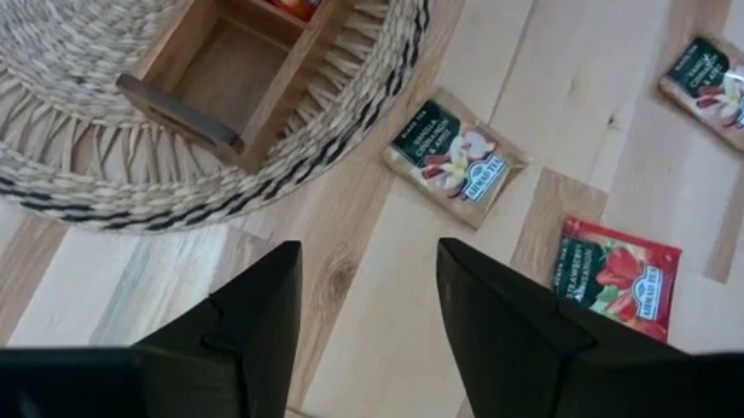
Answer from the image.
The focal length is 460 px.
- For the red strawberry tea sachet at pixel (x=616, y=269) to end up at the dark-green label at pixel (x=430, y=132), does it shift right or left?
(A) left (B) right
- A
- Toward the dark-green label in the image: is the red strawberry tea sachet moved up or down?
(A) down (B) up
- B
